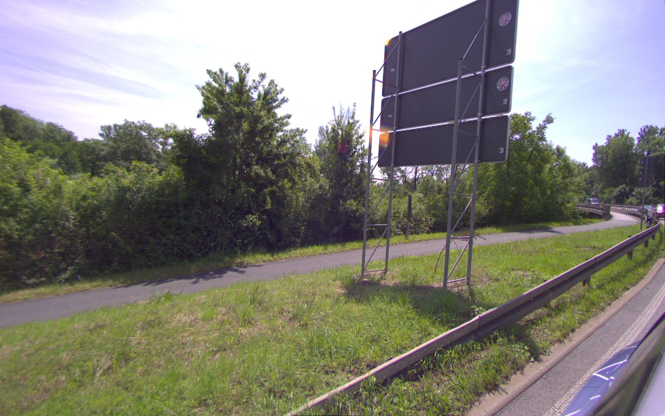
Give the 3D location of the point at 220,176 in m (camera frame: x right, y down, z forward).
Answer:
(-3.55, -0.86, 11.38)

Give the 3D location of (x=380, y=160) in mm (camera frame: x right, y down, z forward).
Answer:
(1233, -980, 8043)

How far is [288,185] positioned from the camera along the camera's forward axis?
1249cm

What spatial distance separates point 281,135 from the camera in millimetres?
13614

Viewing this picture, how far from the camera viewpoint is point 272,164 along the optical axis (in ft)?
43.7

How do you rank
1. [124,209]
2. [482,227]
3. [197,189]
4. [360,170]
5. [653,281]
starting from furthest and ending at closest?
1. [482,227]
2. [360,170]
3. [197,189]
4. [124,209]
5. [653,281]

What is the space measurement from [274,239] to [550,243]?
30.8ft

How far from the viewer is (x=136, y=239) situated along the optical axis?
10670 mm

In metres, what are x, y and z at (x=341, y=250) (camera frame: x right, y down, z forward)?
(0.49, 1.60, 12.46)

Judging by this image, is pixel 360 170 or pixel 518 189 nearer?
pixel 360 170

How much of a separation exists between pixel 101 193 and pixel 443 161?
9116 mm

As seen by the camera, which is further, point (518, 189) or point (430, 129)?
point (518, 189)

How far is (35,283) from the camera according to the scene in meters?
8.44

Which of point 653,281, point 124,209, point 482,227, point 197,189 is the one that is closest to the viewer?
point 653,281

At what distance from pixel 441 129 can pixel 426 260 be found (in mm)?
3704

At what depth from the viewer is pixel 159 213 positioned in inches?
416

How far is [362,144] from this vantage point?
16255 millimetres

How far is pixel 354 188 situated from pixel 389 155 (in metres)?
7.53

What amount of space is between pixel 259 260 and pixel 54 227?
552 cm

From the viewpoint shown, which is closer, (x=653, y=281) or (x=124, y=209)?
(x=653, y=281)

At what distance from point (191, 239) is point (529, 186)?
1981 centimetres

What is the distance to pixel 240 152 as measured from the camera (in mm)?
12889

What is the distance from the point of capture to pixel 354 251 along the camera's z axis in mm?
12254
